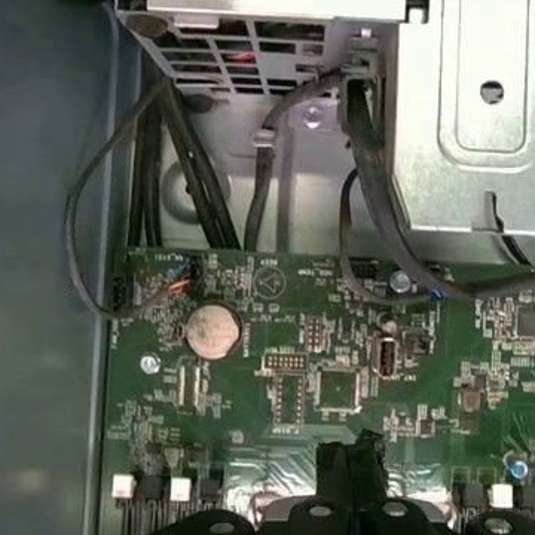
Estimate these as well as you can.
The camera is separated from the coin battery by 221 mm.
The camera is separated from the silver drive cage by 149 mm.
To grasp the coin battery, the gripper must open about 21 mm.
